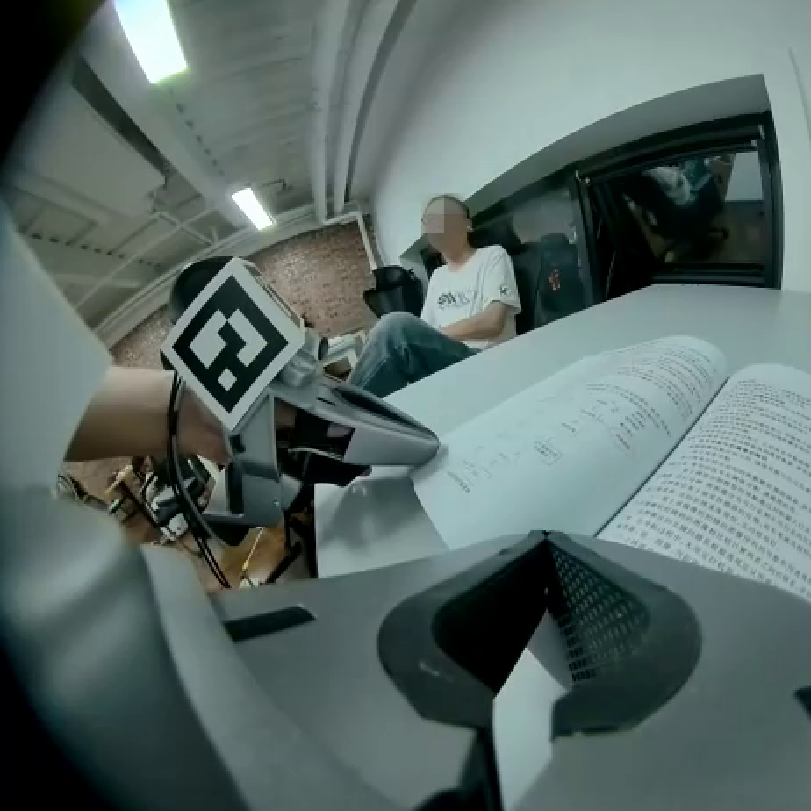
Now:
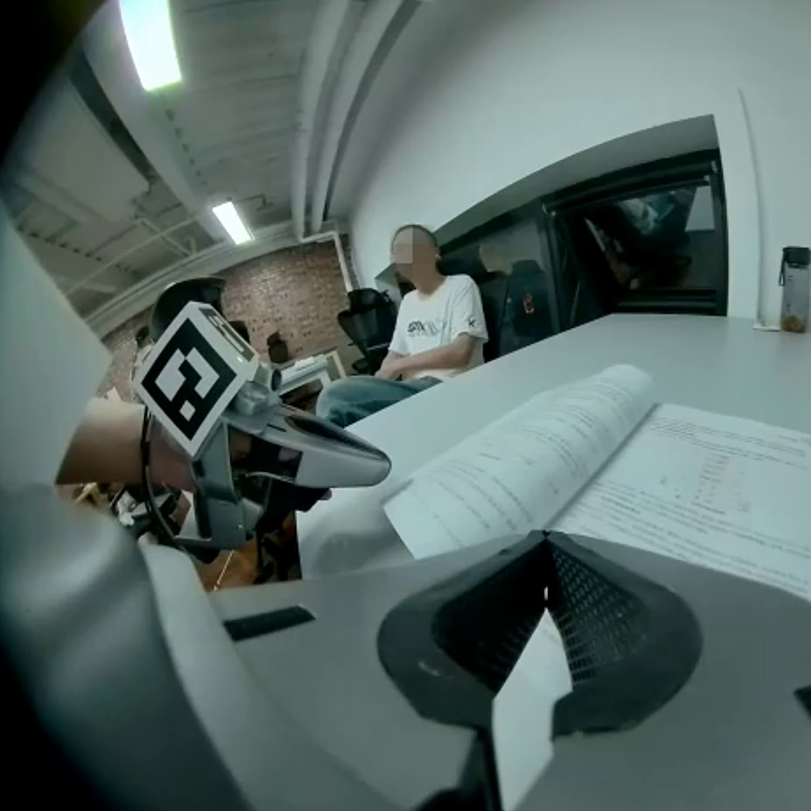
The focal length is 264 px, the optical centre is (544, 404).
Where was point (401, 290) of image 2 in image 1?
[427, 268]
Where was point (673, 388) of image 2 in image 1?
[752, 359]
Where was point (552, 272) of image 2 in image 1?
[585, 243]
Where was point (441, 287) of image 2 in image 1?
[472, 257]
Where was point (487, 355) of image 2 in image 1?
[520, 327]
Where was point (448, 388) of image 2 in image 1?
[487, 357]
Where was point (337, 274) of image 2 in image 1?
[362, 255]
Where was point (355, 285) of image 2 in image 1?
[380, 264]
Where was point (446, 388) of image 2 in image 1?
[485, 357]
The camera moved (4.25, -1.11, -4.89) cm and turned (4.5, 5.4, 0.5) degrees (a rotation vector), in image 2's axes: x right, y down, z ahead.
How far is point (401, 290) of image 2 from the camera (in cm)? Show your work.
Same point in image 1: (427, 268)
Lens distortion: too large to triangulate
Depth ≈ 275.2 cm
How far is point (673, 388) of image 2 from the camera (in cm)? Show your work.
Same point in image 1: (752, 359)
Lens distortion: too large to triangulate
Depth ≈ 32.9 cm
